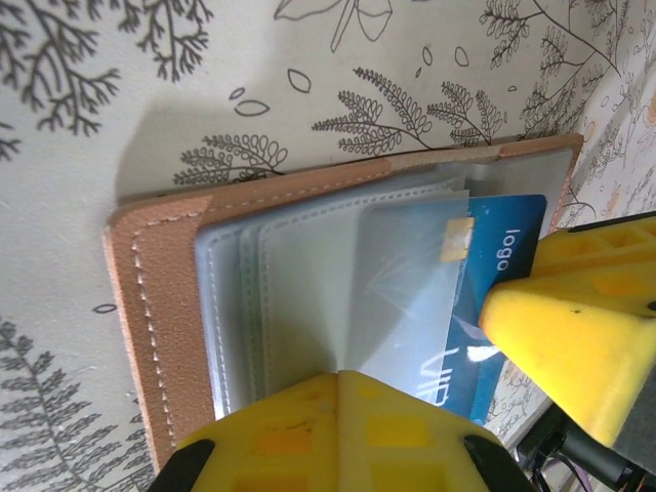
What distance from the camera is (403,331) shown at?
0.338ft

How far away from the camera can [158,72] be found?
2.14 inches

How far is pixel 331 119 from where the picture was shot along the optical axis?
77 mm

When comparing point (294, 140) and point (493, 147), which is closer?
point (294, 140)

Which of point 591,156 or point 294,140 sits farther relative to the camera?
point 591,156

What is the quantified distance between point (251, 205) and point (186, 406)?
4.1 cm

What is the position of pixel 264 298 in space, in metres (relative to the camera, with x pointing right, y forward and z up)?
(-0.012, 0.074, -0.010)

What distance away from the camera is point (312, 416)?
7.1cm

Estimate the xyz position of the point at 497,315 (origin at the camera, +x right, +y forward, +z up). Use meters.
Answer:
(0.045, 0.107, -0.018)

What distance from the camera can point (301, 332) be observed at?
0.083 metres

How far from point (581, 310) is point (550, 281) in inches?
0.56

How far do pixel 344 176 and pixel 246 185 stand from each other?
0.022 m

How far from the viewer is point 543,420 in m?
0.373

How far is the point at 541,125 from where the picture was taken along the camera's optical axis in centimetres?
13.7

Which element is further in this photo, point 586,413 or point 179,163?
point 586,413

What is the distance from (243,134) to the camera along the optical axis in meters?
0.066

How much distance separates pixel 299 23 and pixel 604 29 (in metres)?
0.132
